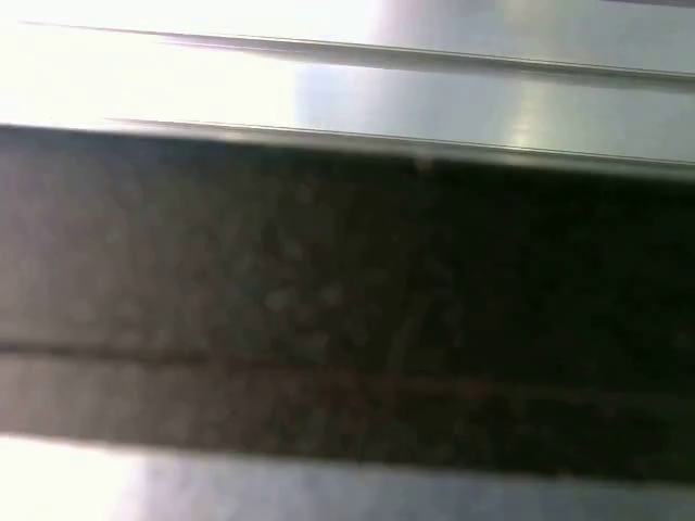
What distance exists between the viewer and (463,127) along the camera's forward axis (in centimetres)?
19.4

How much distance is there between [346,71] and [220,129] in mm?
63

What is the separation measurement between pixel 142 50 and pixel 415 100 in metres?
0.124

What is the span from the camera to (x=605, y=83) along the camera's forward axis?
191 mm

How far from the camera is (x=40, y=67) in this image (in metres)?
0.191

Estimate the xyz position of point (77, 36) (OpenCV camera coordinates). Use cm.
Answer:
(-12.0, -10.2, 18.8)

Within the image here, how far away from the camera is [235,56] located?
0.190 meters

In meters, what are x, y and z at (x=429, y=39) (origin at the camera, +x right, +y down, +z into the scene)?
(0.036, -0.100, 0.189)

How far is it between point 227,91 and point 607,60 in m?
0.170

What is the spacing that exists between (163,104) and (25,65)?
63 mm

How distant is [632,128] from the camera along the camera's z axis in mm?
195

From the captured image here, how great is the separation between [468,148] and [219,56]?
0.120 metres

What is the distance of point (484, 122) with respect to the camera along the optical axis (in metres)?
0.194

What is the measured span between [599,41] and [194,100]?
0.183 m

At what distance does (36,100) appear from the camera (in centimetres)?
19.3

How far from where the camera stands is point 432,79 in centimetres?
19.1

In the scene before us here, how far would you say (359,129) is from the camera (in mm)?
196

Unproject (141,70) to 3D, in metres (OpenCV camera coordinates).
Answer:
(-0.092, -0.088, 0.191)
